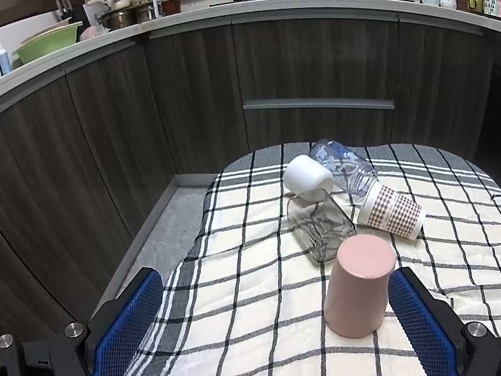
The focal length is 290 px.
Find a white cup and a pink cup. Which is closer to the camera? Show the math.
White cup: pixel (305, 175), depth ≈ 46.4 cm
Pink cup: pixel (365, 261), depth ≈ 25.2 cm
Depths: 25.2 < 46.4
Closer to the camera: pink cup
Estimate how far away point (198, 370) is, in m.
0.264
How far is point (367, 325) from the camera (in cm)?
27.6
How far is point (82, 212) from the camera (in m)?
0.730
